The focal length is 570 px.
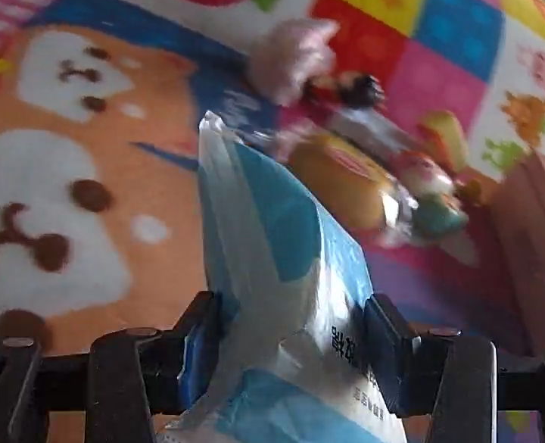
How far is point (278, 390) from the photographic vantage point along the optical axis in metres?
0.11

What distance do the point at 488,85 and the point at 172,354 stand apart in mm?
522

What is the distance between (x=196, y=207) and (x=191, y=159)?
41 mm

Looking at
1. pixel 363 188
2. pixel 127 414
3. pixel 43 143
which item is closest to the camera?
pixel 127 414

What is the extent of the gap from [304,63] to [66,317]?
0.890 feet

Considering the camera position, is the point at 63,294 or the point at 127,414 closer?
the point at 127,414

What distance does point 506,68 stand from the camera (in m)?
0.54

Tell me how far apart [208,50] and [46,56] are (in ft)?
0.48

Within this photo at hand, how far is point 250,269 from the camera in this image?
135 mm

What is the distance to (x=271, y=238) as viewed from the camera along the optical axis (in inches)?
5.37

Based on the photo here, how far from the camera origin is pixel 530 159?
445 mm

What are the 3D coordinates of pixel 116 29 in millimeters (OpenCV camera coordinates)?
(-119, -142, 399)

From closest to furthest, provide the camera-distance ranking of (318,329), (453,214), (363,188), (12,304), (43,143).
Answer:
(318,329), (12,304), (43,143), (363,188), (453,214)

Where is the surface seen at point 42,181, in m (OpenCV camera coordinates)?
(-0.109, -0.017, 0.252)

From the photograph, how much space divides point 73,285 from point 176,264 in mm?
53

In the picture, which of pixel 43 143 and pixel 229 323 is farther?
pixel 43 143

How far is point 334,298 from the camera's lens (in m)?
0.13

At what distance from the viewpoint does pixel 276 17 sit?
1.575 feet

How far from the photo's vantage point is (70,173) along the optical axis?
0.875 feet

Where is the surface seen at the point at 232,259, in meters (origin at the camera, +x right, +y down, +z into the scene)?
(-0.010, 0.009, 0.136)

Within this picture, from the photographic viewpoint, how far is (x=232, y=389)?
11.2cm

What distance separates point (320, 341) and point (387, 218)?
22.5 cm

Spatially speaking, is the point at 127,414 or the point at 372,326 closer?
the point at 127,414
